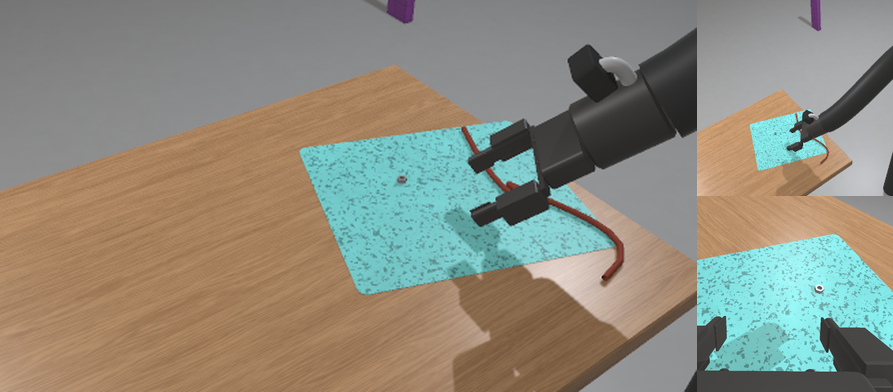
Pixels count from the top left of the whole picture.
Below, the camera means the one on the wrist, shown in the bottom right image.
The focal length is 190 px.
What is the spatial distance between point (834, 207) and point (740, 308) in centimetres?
28.9

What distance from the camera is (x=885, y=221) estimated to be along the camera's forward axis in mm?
1748

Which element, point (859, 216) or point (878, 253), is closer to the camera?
point (878, 253)

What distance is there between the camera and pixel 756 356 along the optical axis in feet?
0.563

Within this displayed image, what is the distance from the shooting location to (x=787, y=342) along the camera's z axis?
0.605 feet

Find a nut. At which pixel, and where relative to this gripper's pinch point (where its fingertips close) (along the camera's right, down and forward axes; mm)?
[819,287], offset (47, -35, 81)

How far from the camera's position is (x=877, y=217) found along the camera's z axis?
178.8 centimetres

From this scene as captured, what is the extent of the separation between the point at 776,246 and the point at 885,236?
190 mm

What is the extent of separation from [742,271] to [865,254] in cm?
18.4

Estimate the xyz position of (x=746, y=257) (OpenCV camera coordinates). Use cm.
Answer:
(-6.7, -5.0, 25.5)

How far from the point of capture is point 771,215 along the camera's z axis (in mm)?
332

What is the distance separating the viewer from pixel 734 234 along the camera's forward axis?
0.285 m

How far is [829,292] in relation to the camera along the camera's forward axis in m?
0.232

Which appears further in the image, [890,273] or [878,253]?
[878,253]

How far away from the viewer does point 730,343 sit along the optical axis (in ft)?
0.578

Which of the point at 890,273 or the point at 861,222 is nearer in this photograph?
the point at 890,273

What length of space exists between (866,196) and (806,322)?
2.272 metres

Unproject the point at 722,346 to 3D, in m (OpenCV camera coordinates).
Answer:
(-0.068, 0.049, 0.173)
